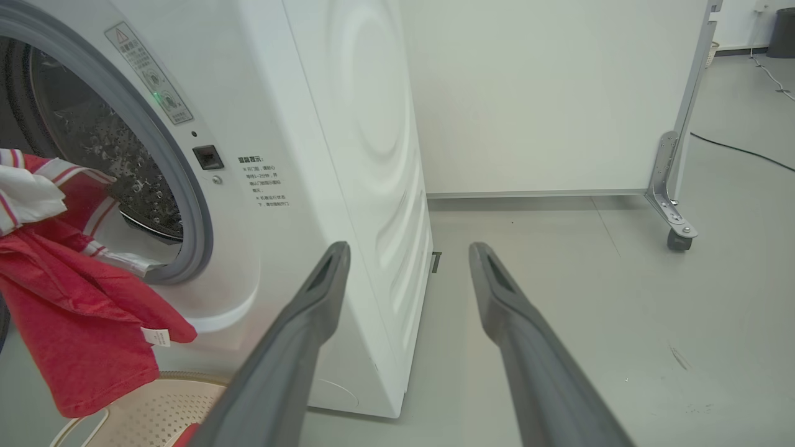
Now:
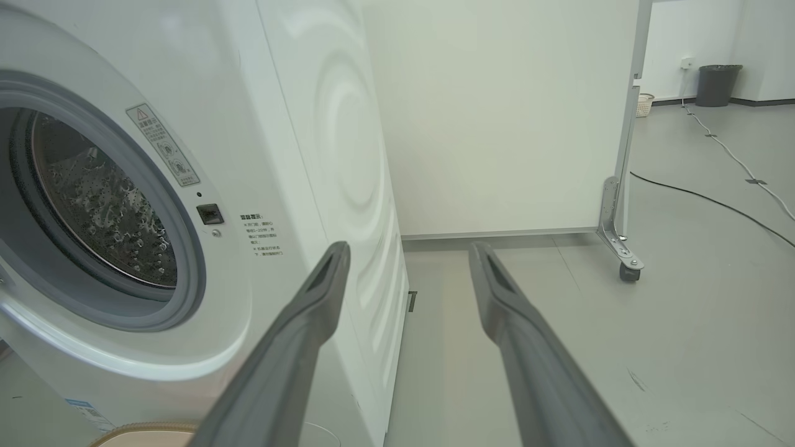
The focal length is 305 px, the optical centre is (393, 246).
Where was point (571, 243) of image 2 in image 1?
[614, 206]
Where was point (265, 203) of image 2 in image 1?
[268, 147]
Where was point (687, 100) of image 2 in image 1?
[756, 50]
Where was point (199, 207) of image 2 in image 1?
[195, 149]
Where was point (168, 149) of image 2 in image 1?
[154, 78]
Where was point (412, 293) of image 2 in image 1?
[436, 254]
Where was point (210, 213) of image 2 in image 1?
[208, 157]
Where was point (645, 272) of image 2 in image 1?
[697, 241]
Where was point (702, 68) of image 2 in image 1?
[780, 11]
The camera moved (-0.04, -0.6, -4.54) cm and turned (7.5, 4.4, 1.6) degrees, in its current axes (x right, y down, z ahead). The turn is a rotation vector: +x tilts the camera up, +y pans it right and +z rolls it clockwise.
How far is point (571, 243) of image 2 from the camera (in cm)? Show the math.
In image 1: (614, 206)
Lens distortion: small
With the camera's turn undone = (614, 206) rotated by (-7.5, -4.4, -1.6) degrees = (578, 242)
Shift in x = 578 - 571 = 7 px, too small to triangulate
Depth: about 101.6 cm
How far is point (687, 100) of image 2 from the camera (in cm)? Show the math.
In image 1: (756, 50)
Lens distortion: too large to triangulate
Depth: about 249.8 cm
